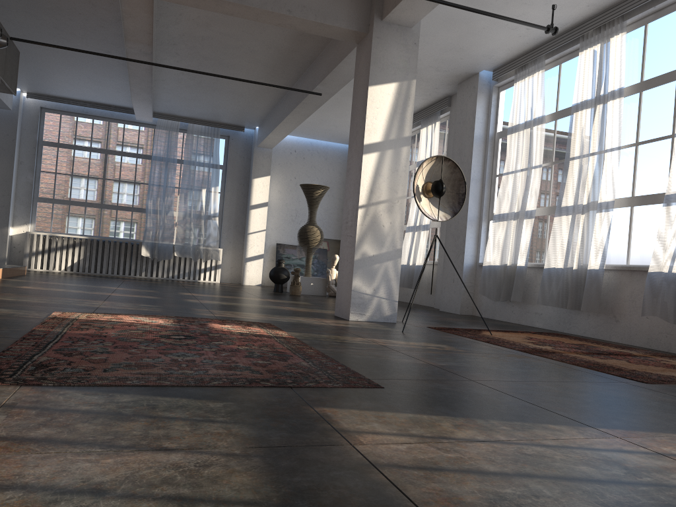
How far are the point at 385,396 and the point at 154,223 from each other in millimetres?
12557

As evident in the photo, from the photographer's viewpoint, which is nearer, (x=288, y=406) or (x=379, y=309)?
(x=288, y=406)

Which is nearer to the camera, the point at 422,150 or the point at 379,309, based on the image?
the point at 379,309

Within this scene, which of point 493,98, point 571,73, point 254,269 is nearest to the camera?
point 571,73

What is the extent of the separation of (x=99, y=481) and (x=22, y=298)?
18.0 ft

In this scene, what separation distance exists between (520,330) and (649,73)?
10.9 ft

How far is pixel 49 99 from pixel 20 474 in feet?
46.0

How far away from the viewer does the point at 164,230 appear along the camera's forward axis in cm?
1389

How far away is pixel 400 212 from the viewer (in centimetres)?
686

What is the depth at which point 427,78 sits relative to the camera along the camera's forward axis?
10063mm

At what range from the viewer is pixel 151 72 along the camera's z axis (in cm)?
942

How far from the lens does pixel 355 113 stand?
707cm

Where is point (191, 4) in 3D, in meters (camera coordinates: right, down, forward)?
(-1.89, -2.89, 6.46)

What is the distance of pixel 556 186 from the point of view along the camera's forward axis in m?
8.03

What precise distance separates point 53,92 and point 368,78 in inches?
370

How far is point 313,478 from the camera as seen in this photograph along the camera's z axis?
157cm

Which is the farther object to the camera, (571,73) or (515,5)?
(571,73)

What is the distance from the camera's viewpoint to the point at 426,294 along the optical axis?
37.7 feet

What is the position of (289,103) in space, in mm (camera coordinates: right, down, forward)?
(-1419, -3131, 11277)

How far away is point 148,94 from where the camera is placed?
10658 millimetres

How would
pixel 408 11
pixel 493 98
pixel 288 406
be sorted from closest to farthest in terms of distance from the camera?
pixel 288 406, pixel 408 11, pixel 493 98

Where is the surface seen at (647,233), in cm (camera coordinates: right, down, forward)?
(316, -37, 649)

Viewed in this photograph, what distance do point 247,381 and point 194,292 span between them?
739 centimetres
